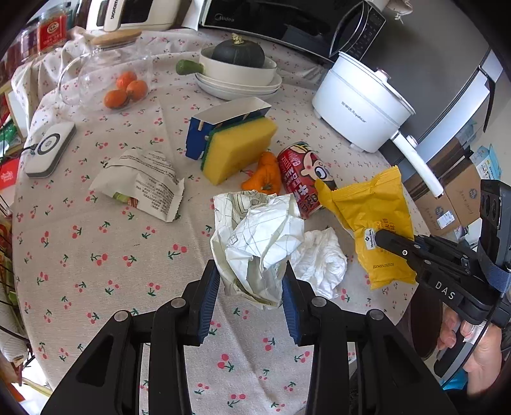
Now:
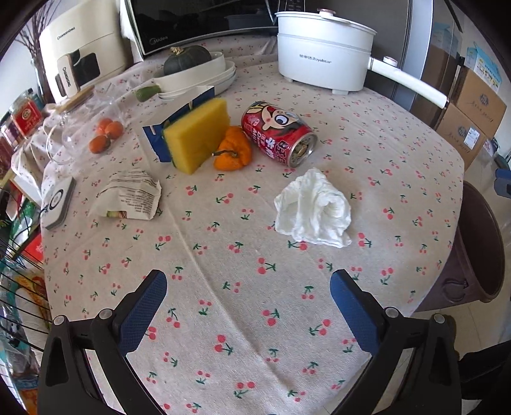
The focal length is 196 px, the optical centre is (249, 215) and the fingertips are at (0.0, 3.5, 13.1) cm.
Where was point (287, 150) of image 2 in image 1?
[315, 204]
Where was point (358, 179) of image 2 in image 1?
[353, 243]
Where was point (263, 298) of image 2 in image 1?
[265, 328]
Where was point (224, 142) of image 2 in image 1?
[263, 171]
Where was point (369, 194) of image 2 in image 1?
[357, 259]
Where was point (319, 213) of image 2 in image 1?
[324, 268]
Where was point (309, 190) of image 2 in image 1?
[323, 247]
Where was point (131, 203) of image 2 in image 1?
[149, 195]
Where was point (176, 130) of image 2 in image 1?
[227, 140]
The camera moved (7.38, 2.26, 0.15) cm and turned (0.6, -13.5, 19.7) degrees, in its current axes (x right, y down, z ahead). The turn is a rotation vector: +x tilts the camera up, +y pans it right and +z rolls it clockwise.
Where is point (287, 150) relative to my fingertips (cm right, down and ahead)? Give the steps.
Same point in image 1: (315, 204)
Lens distortion: small
Corrected for the turn = (315, 204) rotated by (-0.6, 13.5, -19.7) degrees = (362, 172)
Parallax in x = 362 − 287 = 75 px
Pixels from centre = 362 − 249 = 113 px
Depth = (focal length × move right − pixels from centre × move ahead) ÷ parallax = (196 × 7.38 − 113 × 0.15) ÷ 75 = (1446.48 − 16.95) ÷ 75 = 1429.53 ÷ 75 = 19.1 cm
Right of the camera ≈ 3.8 cm
Down from the camera ≈ -6.6 cm
Offset = (right, down, depth) − fingertips = (3.8, -6.6, 19.1) − (0.0, 3.5, 13.1) = (3.8, -10.1, 6.0) cm
If I closed now, would that point be between the fingertips? no
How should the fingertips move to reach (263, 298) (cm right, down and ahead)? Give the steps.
Same point in image 1: (265, 328)
Lens distortion: too large to triangulate
Estimated depth ≈ 14.4 cm
Right of the camera ≈ 1.1 cm
Down from the camera ≈ 6.6 cm
Offset = (right, down, depth) − fingertips = (1.1, 6.6, 14.4) − (0.0, 3.5, 13.1) = (1.1, 3.1, 1.3) cm
If I closed now, would that point be between the fingertips? no
